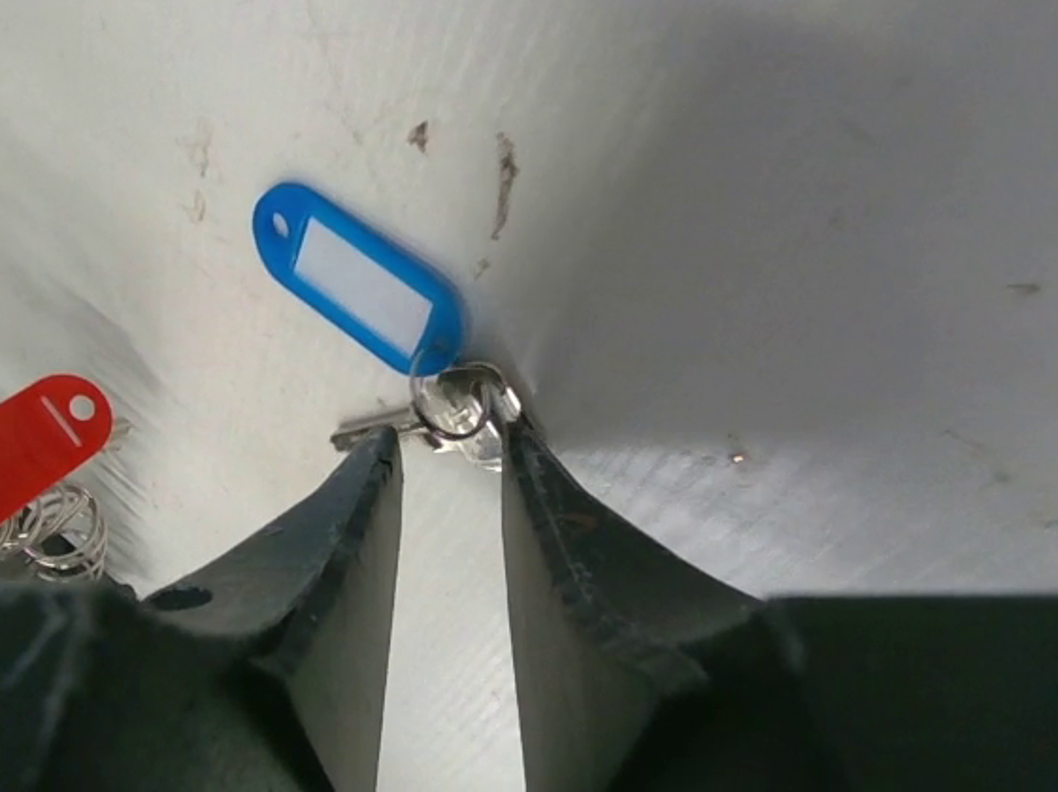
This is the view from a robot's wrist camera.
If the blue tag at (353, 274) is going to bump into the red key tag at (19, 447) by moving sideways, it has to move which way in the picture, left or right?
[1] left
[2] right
[1]
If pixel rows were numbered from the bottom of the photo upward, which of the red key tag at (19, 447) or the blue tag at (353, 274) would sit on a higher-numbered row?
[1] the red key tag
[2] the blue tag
[2]
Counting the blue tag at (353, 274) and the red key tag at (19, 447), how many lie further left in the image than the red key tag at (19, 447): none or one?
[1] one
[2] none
[2]
